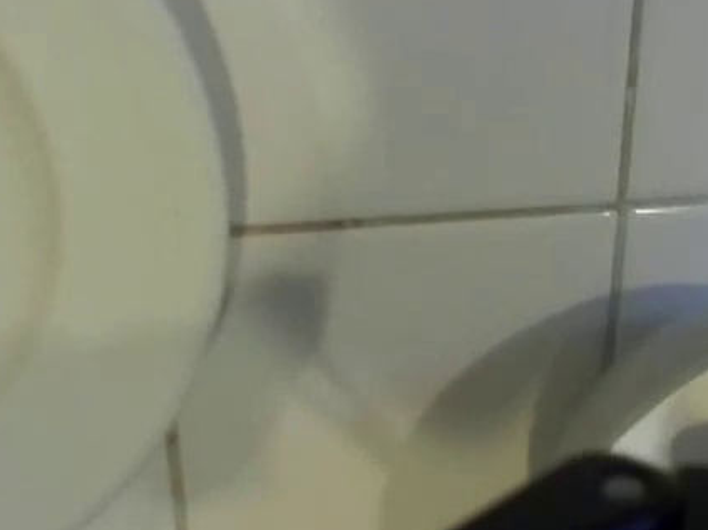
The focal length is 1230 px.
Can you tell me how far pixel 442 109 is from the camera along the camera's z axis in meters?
0.285

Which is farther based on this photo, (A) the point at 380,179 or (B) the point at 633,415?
(A) the point at 380,179

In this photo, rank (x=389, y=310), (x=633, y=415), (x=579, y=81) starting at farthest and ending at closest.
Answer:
(x=389, y=310)
(x=579, y=81)
(x=633, y=415)

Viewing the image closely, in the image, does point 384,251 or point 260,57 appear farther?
point 384,251

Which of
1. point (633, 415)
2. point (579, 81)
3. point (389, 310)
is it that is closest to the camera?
point (633, 415)

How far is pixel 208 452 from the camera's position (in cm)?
32.2

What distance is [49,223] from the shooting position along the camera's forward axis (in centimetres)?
27.5

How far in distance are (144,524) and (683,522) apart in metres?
0.231

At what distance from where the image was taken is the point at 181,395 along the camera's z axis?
0.946ft

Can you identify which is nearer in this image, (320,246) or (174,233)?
(174,233)

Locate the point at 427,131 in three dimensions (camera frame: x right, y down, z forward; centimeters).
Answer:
(1.7, -3.1, 28.8)

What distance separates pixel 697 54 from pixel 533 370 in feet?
0.309

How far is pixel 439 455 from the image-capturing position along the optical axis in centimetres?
33.3

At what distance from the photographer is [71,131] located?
259mm

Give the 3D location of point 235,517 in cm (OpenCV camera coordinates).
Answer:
(-3.0, 6.6, 33.3)

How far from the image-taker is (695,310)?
32.1cm

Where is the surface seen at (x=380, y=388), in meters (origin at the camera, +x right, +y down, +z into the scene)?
(0.007, 0.032, 0.320)

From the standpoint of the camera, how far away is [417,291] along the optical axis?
1.010ft

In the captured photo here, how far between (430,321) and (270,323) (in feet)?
0.129

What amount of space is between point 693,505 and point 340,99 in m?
0.174

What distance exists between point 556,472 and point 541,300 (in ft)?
0.636

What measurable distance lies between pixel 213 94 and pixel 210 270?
38 mm

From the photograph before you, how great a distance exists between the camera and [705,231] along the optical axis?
0.310 metres
